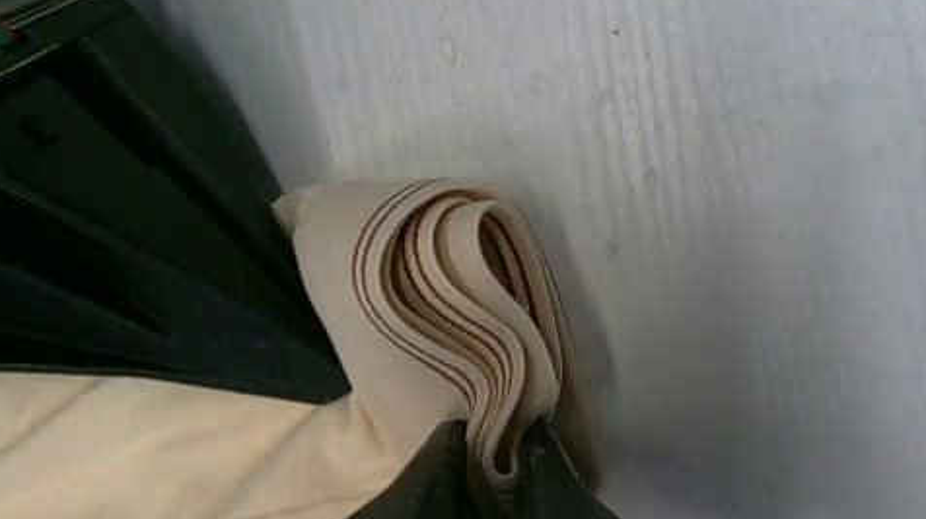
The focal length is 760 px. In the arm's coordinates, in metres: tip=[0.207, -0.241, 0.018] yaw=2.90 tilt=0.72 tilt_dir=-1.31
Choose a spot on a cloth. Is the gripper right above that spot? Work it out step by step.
Cloth: at (43, 477)
Going straight down, the gripper lands at: (519, 415)
Offset right in the image ≈ -0.120 m
Offset up in the image ≈ -0.028 m
Image right, in the arm's axes = (cos(yaw), sin(yaw)) = (cos(2.90), sin(2.90)) = (-0.971, 0.239)
Image up, in the arm's axes = (-sin(yaw), cos(yaw)) = (-0.239, -0.971)
Move = offset right × image right + offset up × image up = -0.120 × (-0.971, 0.239) + (-0.028) × (-0.239, -0.971) = (0.123, -0.001) m
New position = tip + move = (0.207, -0.241) + (0.123, -0.001) = (0.330, -0.242) m
Length of the move = √(0.123² + (-0.001)²) = 0.123 m
Lined up (within 0.02 m)? 0.123 ≥ 0.02, so no
